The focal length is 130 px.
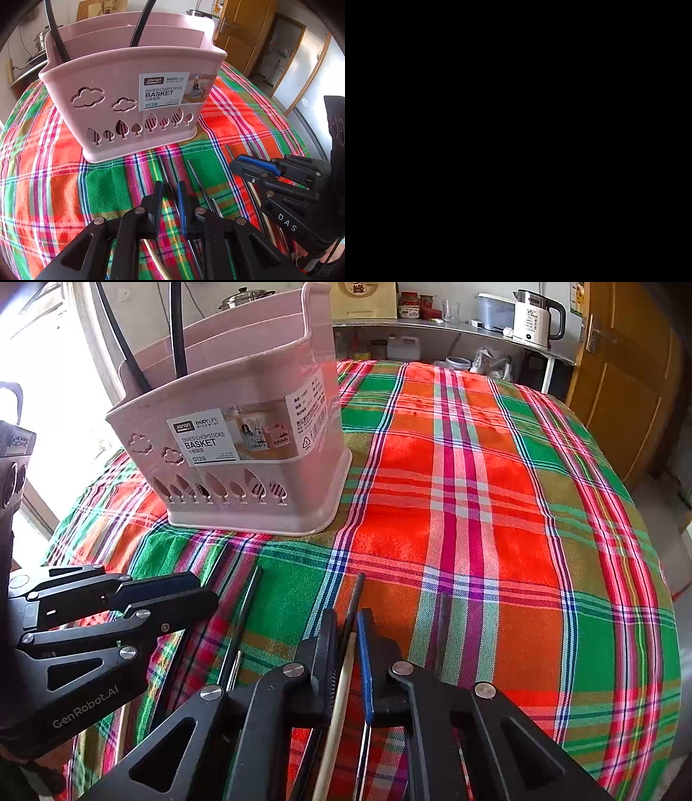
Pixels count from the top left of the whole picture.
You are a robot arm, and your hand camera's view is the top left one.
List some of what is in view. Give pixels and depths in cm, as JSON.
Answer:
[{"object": "dark chopstick", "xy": [164, 172], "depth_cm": 13.5}, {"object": "pink basket", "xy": [129, 97], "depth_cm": 8.8}]

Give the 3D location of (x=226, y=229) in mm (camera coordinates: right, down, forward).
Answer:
(33, 47, 64)

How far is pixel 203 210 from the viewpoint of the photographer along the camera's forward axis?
0.256ft

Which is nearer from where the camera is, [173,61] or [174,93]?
[173,61]

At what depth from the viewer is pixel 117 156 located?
136 millimetres

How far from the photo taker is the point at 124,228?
60mm

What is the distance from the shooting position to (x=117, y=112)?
95 mm

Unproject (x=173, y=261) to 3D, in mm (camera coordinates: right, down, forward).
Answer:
(3, 101, 89)

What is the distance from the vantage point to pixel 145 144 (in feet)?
0.470

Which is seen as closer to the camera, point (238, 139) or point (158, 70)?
point (158, 70)

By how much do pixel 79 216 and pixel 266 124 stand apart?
0.322 metres

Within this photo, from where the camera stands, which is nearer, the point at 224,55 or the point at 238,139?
the point at 224,55

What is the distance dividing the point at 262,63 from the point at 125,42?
3.558m

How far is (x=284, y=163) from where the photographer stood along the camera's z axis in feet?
0.360

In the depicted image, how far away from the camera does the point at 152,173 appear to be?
0.132 metres

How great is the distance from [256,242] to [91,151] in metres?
0.157

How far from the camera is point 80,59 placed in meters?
0.048

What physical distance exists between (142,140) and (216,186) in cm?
9.5
